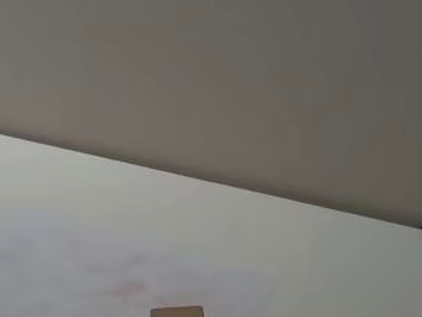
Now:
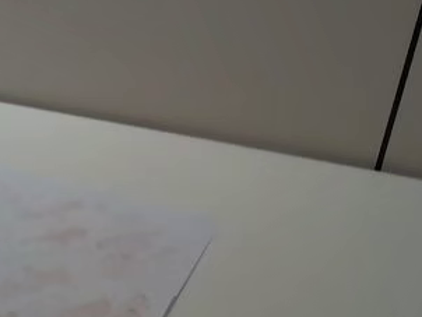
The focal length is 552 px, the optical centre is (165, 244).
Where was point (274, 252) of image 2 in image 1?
[327, 313]
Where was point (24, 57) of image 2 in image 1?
[85, 111]
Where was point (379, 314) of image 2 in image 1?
out of view
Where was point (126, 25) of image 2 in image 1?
[184, 86]
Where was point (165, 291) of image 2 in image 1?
out of view
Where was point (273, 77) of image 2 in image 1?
[325, 138]
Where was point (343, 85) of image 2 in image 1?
[394, 148]
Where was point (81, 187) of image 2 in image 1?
[140, 241]
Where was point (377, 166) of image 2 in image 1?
out of view
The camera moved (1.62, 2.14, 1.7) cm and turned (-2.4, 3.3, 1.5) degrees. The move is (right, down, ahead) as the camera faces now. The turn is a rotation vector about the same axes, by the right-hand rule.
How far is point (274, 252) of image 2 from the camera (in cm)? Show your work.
Match in image 1: (327, 313)
Lens distortion: small
Without the rotation = (327, 313) rotated by (2.4, -3.3, -1.5) degrees = (294, 285)
Parallax in y = 285 - 252 = 33 px
Pixels from centre = 285 - 244 = 41 px
Depth = (focal length * move down - pixels from centre * move ahead) / parallax = (552 * 2.14 - 41 * 1.7) / 33 = (1181.28 - 69.7) / 33 = 1111.58 / 33 = 33.7 cm
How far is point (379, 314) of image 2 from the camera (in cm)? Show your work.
Match in image 1: out of view, so can't triangulate
Depth: about 29.2 cm
